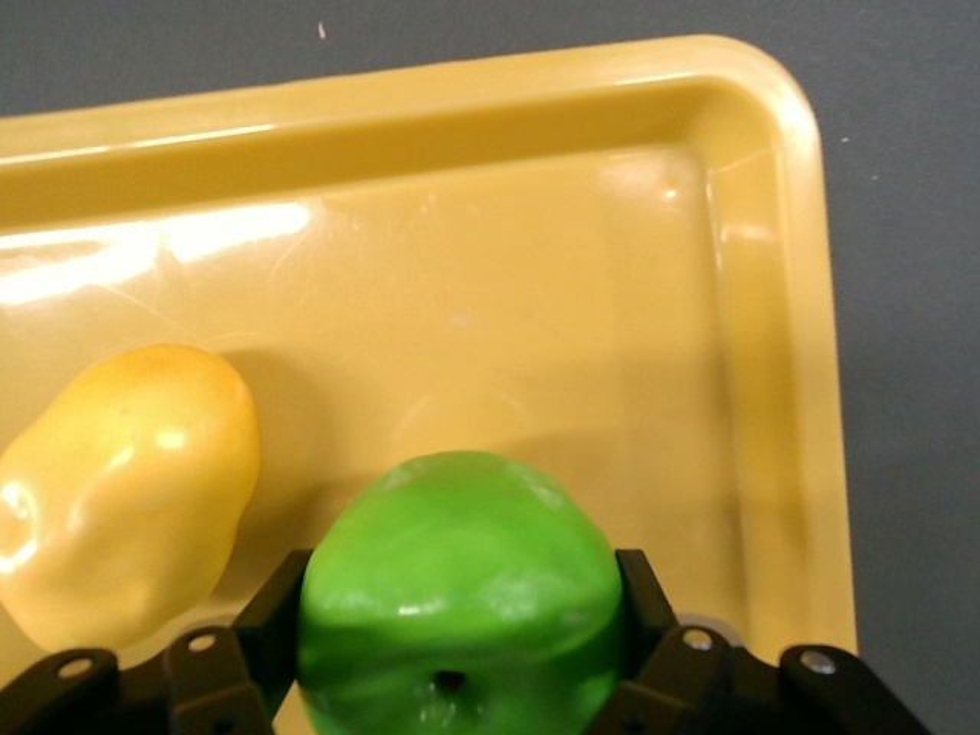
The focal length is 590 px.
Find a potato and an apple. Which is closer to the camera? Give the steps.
Potato: pixel (123, 492), depth ≈ 15.1 cm
Apple: pixel (458, 590), depth ≈ 12.1 cm
Comparison: 12.1 < 15.1
Closer to the camera: apple
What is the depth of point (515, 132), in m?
0.187
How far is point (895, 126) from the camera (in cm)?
20.8
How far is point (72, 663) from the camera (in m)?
0.103
